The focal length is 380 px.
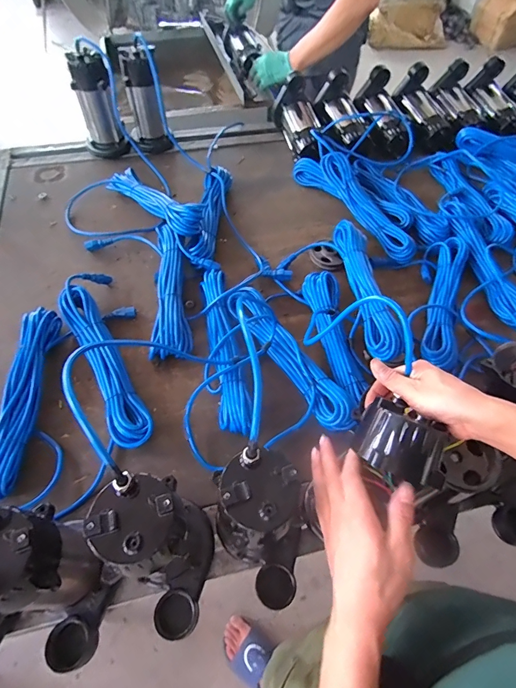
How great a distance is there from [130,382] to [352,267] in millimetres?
511

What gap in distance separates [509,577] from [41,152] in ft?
6.663

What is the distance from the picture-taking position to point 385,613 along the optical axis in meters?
0.323

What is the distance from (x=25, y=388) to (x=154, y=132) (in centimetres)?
83.2

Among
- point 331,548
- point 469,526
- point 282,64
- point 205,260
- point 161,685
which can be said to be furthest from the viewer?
point 469,526

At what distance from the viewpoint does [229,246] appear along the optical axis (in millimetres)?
952

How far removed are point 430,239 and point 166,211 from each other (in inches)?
25.32

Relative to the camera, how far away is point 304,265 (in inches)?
35.71

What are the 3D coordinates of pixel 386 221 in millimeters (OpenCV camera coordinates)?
(310, -296, 918)

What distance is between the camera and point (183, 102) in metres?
1.623

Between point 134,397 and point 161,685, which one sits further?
point 161,685

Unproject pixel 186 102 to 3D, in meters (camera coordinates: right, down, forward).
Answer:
(-0.306, -1.031, 1.626)

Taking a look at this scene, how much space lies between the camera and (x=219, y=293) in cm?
77.7

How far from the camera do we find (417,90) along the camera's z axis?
1.220 meters

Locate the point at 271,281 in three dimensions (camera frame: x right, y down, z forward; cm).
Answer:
(3.0, -13.9, 84.5)

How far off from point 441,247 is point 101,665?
4.776ft

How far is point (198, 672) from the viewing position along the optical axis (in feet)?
3.689

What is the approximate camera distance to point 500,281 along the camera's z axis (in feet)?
2.681

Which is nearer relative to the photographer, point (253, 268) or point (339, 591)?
point (339, 591)

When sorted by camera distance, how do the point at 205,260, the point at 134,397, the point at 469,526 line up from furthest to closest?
the point at 469,526 → the point at 205,260 → the point at 134,397

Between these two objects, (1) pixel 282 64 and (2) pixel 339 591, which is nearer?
(2) pixel 339 591

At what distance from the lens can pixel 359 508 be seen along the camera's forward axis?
0.371 metres

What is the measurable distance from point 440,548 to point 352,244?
594 millimetres
